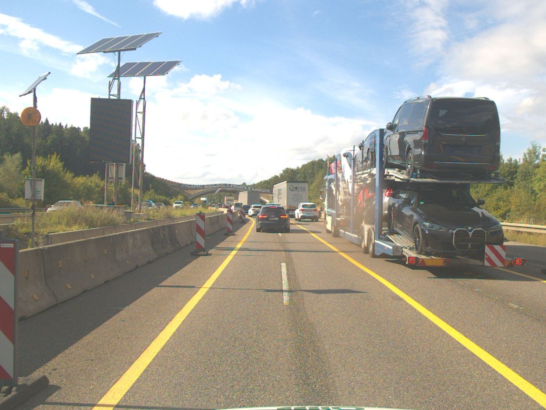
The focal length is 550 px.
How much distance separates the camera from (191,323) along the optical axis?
7.13 m

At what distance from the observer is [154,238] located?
50.3ft

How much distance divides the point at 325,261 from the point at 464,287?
16.2 feet

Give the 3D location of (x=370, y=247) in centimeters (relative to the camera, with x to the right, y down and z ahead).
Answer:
(300, 126, 1699)

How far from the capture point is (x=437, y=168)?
12.0 meters

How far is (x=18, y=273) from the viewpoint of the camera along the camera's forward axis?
170 inches

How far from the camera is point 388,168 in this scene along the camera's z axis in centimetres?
1495

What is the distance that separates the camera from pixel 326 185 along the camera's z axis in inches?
1216

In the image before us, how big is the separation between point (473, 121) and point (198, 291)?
22.2 feet

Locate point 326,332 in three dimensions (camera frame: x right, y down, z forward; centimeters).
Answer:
(64, 146, 662)

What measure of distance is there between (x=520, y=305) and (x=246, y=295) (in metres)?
4.37

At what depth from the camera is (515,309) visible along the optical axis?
8.06m

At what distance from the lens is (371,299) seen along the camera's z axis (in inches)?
352

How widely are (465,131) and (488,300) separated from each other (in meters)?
4.20

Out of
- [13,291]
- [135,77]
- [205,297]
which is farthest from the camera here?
[135,77]

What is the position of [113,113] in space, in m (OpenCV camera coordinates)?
(-5.40, -2.95, 18.79)

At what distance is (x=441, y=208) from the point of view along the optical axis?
12132 mm

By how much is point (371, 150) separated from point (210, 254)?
6.36 metres

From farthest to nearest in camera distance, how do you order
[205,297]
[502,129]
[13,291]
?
[502,129]
[205,297]
[13,291]

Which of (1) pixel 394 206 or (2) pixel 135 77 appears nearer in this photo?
(1) pixel 394 206

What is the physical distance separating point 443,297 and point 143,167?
647 inches

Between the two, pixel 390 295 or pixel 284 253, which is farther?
pixel 284 253

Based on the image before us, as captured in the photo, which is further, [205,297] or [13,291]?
[205,297]
